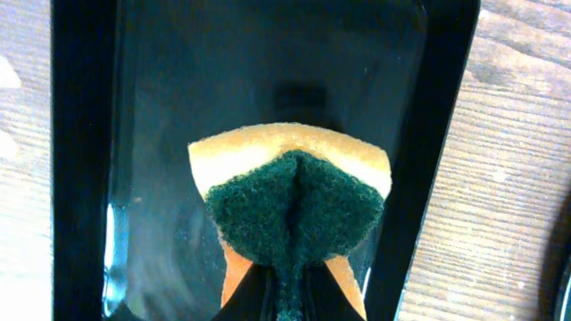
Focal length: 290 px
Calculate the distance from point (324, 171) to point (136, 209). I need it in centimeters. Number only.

15.7

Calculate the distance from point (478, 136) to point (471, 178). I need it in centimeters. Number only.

2.6

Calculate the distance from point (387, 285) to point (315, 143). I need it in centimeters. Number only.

12.3

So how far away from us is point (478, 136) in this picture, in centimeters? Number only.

17.4

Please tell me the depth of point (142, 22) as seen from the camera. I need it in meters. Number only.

0.166

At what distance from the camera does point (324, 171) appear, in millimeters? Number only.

78

